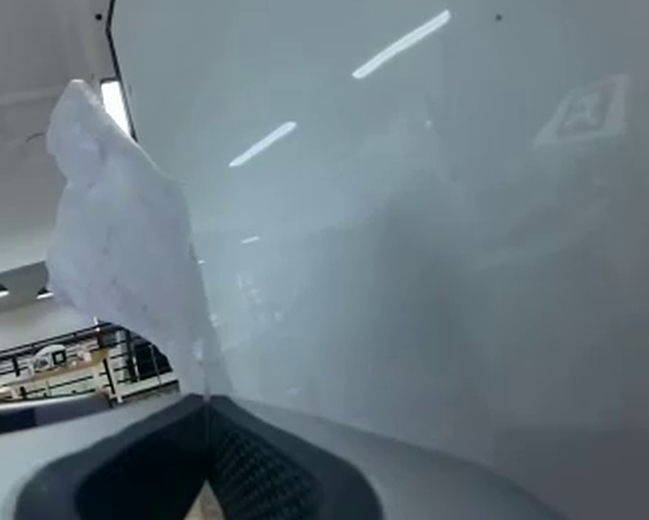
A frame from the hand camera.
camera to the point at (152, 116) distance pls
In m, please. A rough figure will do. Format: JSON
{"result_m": 0.35}
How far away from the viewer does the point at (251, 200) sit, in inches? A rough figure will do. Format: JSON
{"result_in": 9}
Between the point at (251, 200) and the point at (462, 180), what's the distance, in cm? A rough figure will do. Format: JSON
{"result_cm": 16}
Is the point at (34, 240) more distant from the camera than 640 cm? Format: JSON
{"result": false}
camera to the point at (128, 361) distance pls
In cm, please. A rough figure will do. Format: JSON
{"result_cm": 374}
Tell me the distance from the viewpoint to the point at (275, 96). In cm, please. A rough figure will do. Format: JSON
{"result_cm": 19}
